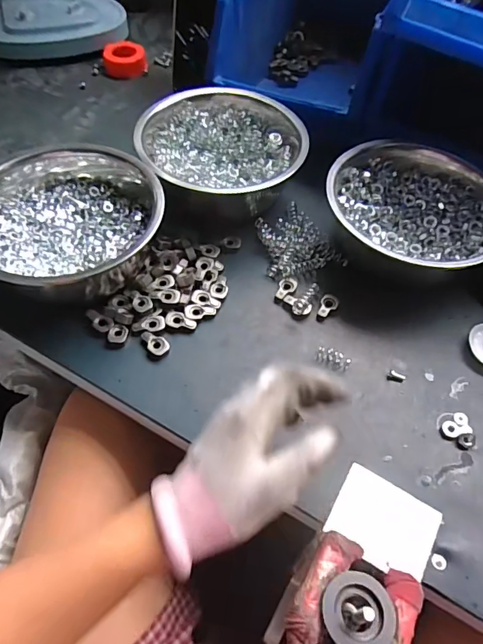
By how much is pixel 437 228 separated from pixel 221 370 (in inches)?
10.96

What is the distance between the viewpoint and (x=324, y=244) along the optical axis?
484mm

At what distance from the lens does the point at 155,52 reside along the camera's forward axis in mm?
706

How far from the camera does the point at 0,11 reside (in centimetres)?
64.6

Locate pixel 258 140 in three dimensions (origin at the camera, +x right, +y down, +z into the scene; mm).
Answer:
(20, -215, 543)

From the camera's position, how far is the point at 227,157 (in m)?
0.538

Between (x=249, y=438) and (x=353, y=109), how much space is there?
40.3cm

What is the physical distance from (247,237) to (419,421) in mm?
254

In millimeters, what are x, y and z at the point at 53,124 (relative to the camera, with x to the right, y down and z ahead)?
(-242, -254, 591)

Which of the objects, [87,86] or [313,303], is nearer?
[313,303]

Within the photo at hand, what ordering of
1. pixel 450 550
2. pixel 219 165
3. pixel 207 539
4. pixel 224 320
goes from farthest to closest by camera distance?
pixel 219 165 > pixel 224 320 > pixel 450 550 > pixel 207 539

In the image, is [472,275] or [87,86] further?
[87,86]

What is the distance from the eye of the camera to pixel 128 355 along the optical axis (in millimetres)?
419

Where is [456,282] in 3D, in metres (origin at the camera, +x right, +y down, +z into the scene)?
(0.223, -0.041, 0.476)

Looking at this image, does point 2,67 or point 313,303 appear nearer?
point 313,303

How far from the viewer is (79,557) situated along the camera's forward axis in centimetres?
27.8

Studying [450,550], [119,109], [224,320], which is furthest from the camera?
[119,109]

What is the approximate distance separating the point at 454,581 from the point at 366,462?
9.8 cm

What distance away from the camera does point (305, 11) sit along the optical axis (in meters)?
0.685

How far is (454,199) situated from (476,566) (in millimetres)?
356

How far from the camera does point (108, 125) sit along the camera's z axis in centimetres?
60.7

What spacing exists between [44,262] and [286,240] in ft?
0.786

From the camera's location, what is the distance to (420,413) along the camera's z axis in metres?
0.402
